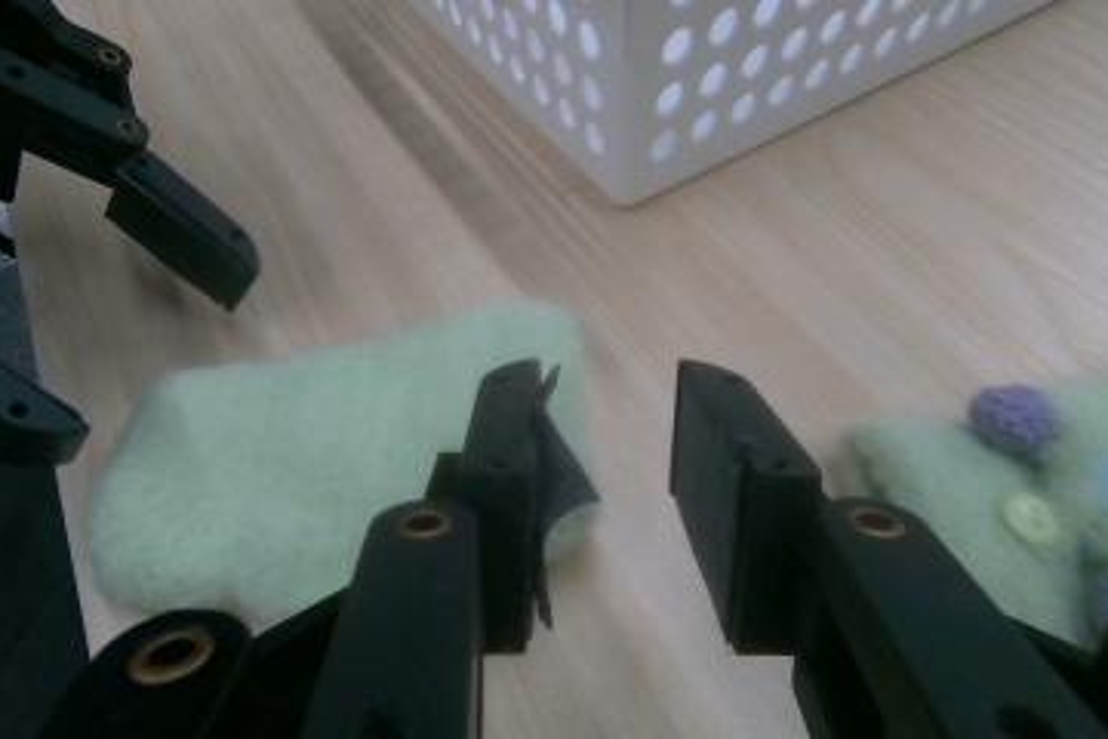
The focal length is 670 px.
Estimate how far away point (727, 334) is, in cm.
18.4
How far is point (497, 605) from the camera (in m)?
0.072
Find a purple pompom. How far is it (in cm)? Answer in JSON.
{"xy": [1011, 411], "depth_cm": 14.4}
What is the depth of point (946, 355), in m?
0.177
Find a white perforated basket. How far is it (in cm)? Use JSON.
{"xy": [660, 84], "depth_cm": 17.5}
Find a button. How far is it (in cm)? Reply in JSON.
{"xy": [1029, 518], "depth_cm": 13.3}
